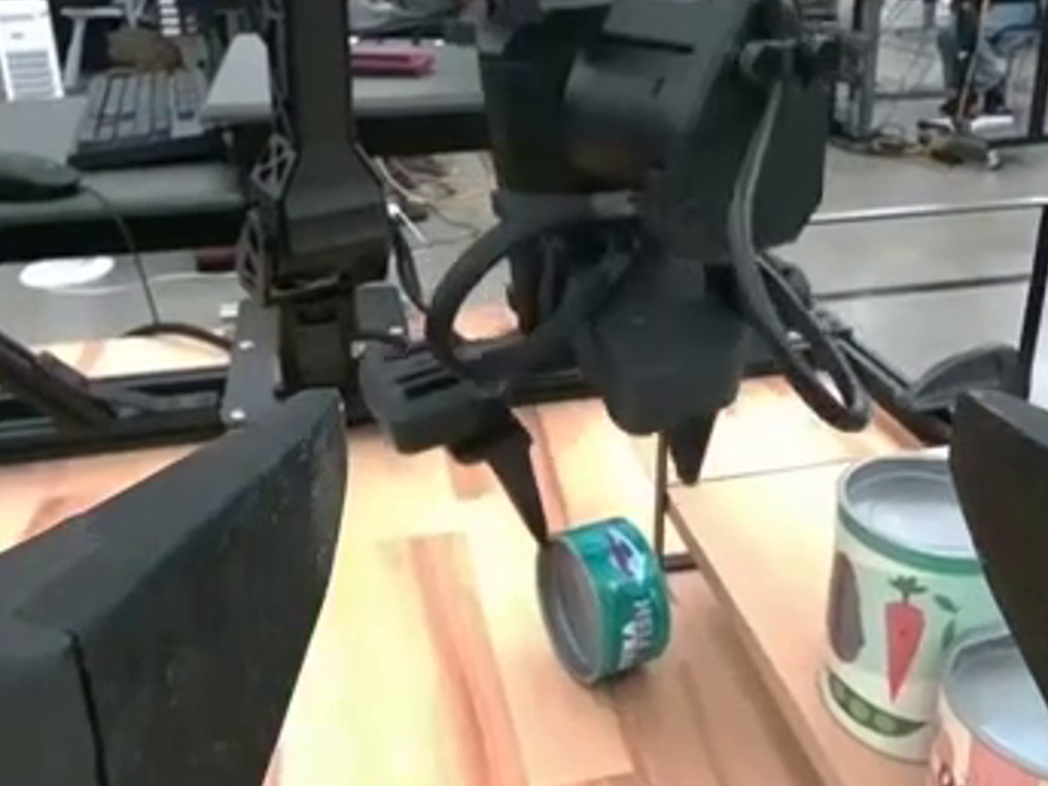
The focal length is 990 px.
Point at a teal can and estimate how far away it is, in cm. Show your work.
Position in the image: (601, 574)
Opposite edges: (581, 529), (628, 670)
Span in pixels = sqrt((628 - 581)**2 + (670 - 529)**2) = 149 px
Actual span ~ 6.2 cm
Distance = focal length * actual span / span in pixels = 990 * 6.2 / 149 = 41.2 cm
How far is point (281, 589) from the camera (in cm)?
8.8
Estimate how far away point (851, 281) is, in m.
3.093
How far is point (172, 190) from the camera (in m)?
0.958
